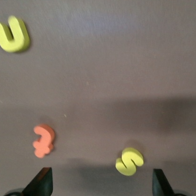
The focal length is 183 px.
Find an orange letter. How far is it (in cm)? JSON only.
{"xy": [43, 140], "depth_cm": 16.9}
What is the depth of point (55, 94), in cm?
16.5
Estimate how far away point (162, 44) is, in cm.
14.5
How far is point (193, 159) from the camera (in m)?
0.165
